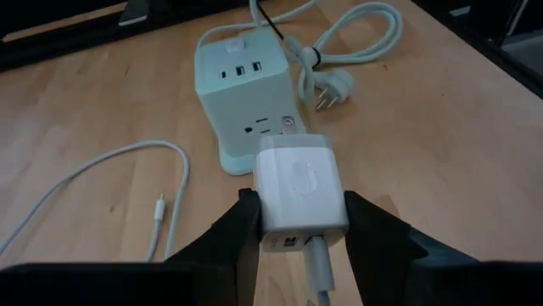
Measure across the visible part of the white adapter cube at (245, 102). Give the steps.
True size ~ 6.5 cm
Edges: (207, 115), (291, 87)
Size in the image = sqrt((291 - 207)**2 + (115 - 87)**2) = 89 px
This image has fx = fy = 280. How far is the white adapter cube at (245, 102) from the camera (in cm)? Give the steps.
Depth = focal length * true size / size in the image = 280 * 6.5 / 89 = 20.4 cm
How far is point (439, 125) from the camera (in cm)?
24.2
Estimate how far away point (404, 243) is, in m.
0.064
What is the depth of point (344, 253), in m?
0.189
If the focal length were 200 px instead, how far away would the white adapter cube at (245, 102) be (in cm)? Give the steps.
Depth = focal length * true size / size in the image = 200 * 6.5 / 89 = 14.6 cm
